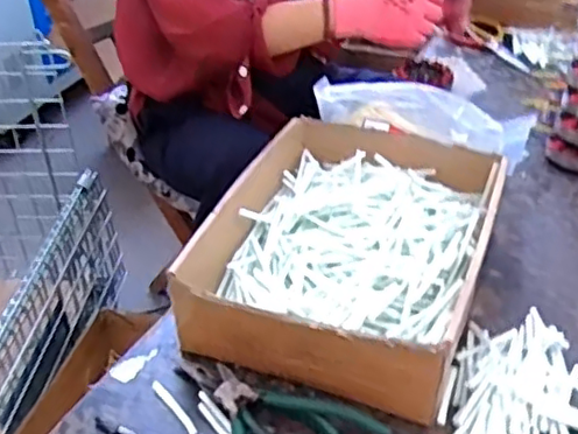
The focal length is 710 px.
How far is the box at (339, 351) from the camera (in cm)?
70.2
